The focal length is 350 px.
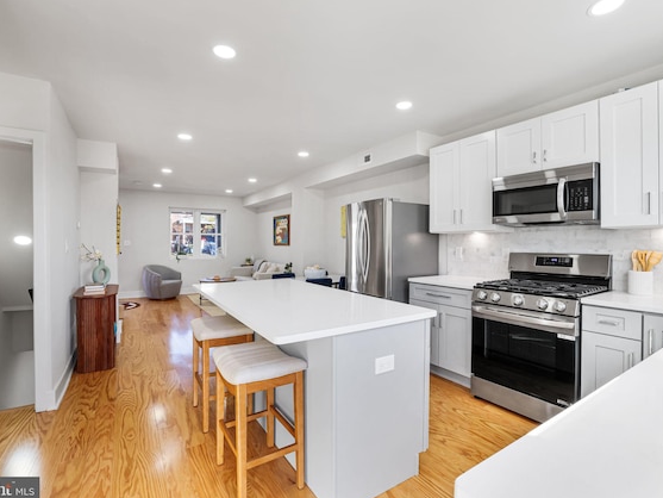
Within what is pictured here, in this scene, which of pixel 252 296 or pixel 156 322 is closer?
pixel 252 296

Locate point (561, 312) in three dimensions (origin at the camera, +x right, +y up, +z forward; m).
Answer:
(1.54, -0.43, 2.31)

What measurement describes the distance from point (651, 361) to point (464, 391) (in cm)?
214

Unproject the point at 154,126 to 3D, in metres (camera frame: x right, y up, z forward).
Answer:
(-1.85, 1.27, 3.68)

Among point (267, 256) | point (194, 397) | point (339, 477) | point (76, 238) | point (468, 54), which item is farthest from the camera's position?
point (267, 256)

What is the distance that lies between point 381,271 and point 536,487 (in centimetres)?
314

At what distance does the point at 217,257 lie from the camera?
351 inches

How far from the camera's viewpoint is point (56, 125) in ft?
9.53

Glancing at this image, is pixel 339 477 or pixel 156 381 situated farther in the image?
pixel 156 381

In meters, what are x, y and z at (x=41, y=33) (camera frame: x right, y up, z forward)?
(-1.68, 1.24, 2.06)

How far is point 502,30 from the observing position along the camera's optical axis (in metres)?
1.98

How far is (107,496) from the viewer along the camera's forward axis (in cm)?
174

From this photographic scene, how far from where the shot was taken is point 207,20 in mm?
1939

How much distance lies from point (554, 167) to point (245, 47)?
93.3 inches

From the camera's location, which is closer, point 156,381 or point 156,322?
point 156,381

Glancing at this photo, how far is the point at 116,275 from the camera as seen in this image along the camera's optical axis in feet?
15.2

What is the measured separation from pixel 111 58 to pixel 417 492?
10.4 ft

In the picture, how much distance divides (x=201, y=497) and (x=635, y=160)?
10.6 ft

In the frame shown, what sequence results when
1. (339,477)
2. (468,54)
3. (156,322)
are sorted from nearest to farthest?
1. (339,477)
2. (468,54)
3. (156,322)

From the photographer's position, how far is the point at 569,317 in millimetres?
2273

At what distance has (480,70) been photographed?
7.98 feet

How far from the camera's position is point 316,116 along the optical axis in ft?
11.0

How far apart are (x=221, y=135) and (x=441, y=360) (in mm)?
3324
